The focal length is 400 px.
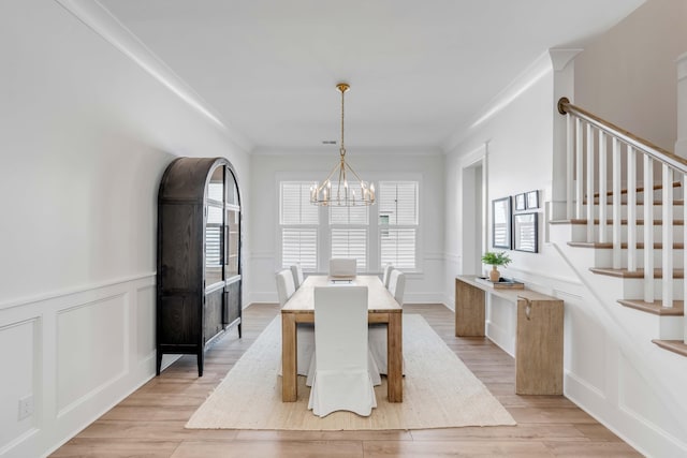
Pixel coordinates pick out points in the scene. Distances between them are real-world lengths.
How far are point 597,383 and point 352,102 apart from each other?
136 inches

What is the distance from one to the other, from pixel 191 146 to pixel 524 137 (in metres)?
3.46

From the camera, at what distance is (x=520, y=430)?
262 centimetres

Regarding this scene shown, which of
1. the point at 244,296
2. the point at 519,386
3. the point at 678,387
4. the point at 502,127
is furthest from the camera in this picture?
the point at 244,296

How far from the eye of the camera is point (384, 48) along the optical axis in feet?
10.4

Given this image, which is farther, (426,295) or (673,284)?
(426,295)

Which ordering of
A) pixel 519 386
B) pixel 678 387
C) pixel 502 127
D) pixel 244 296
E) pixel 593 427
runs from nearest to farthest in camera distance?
pixel 678 387, pixel 593 427, pixel 519 386, pixel 502 127, pixel 244 296

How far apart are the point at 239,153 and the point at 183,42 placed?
332 cm

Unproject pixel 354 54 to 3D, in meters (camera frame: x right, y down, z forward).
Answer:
(0.09, -1.43, 3.28)

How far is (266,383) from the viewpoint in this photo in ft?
11.1

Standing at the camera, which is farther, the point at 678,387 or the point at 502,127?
the point at 502,127

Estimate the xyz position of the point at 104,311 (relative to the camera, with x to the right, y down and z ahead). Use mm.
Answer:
(-1706, 590, 2863)

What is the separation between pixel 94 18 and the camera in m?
2.65

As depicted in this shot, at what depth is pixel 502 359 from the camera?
402 cm

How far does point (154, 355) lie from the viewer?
11.7 ft

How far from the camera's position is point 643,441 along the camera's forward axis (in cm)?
238

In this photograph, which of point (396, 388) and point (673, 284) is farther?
point (396, 388)

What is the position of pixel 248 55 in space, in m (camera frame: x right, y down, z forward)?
(-0.78, -1.43, 3.30)

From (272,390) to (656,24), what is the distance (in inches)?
180

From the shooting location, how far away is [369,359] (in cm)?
336

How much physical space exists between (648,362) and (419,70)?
2.75 m

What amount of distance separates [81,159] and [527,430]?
11.2 feet

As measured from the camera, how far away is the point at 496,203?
4613 millimetres
